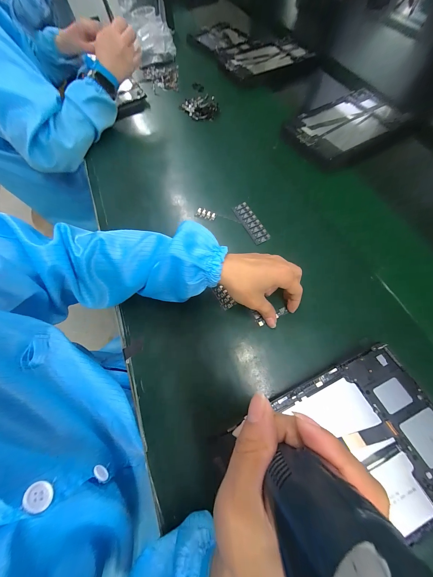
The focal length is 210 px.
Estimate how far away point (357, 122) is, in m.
0.451
